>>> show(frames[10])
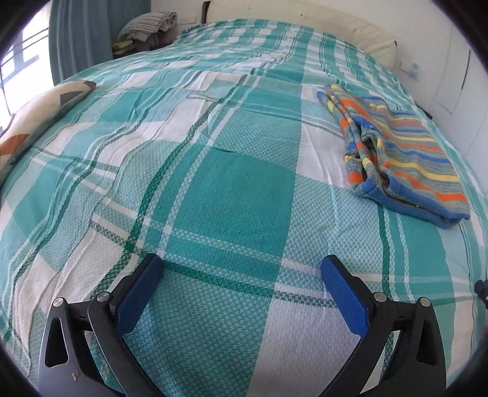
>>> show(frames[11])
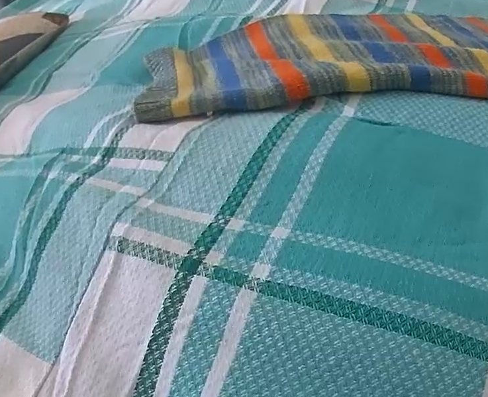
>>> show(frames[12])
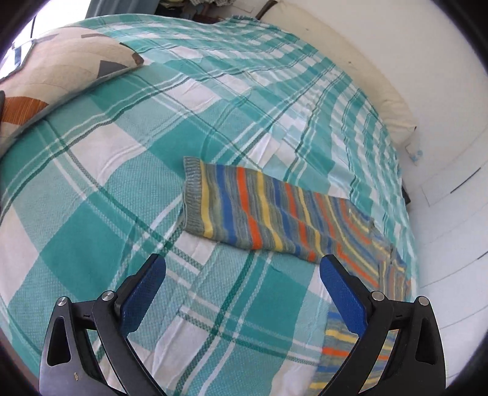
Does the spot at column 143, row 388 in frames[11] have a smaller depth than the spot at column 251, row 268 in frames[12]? Yes
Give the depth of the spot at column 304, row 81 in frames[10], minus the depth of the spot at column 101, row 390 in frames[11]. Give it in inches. 7.3 inches
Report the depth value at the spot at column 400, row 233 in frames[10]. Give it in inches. ~4.2 inches
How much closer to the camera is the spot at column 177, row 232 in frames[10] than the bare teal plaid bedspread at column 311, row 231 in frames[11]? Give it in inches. 1.2 inches
